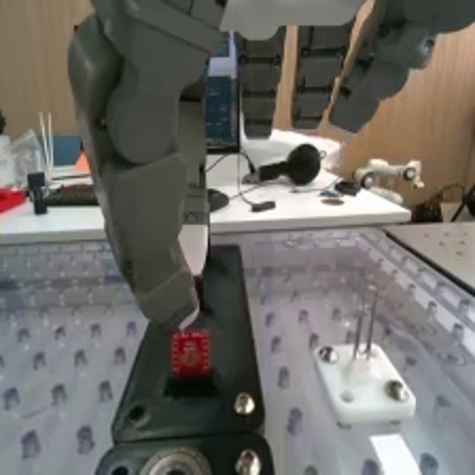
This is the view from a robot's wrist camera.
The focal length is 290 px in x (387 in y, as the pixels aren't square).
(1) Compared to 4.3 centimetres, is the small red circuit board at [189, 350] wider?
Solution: No.
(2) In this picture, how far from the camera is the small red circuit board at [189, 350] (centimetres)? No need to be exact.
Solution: 14 centimetres.
